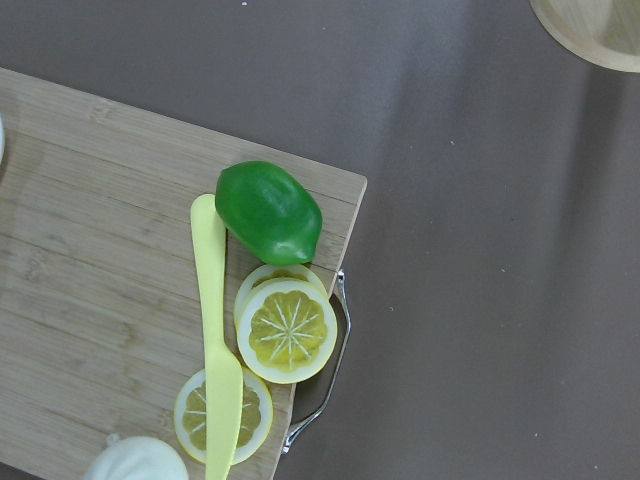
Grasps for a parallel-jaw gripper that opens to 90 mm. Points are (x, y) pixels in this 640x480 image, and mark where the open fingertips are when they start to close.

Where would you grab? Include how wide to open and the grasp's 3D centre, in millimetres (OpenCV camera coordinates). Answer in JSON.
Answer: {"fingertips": [[231, 257], [312, 178]], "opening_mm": 69, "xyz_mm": [-30, -13, 282]}

